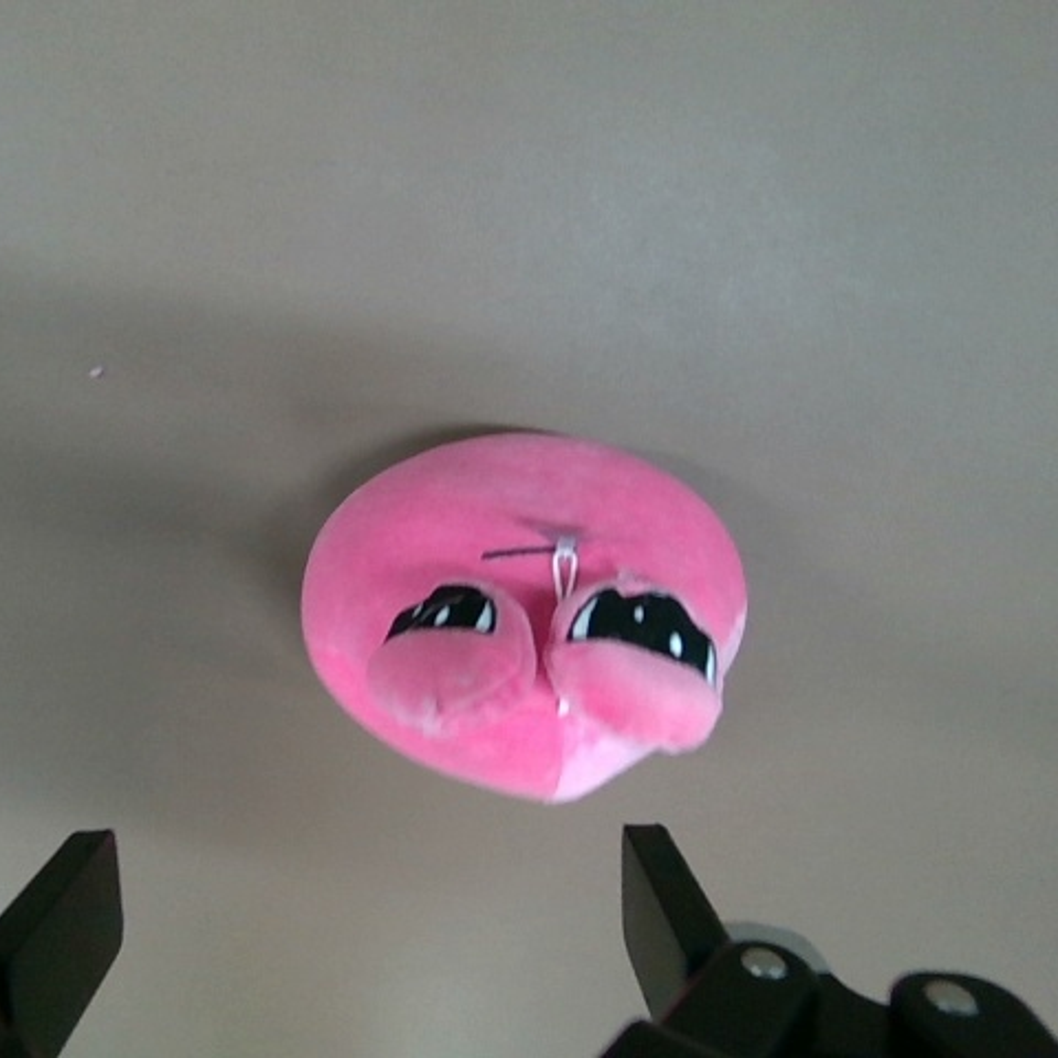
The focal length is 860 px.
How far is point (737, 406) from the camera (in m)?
0.41
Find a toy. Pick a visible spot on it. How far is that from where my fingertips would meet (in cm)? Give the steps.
Where the fingertips would meet: at (372, 843), depth ≈ 16.4 cm
Toy: at (523, 600), depth ≈ 29.2 cm
Ahead = object depth - fingertip depth = 29.2 - 16.4 = 12.8 cm
Right of the fingertips ≈ 4.3 cm
Down from the fingertips ≈ -3.6 cm
Straight-line distance = √(ahead² + right² + down²) = √(12.8² + 4.3² + (-3.6)²) = 14.0 cm
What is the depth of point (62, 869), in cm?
13.1
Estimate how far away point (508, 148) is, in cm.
38.3
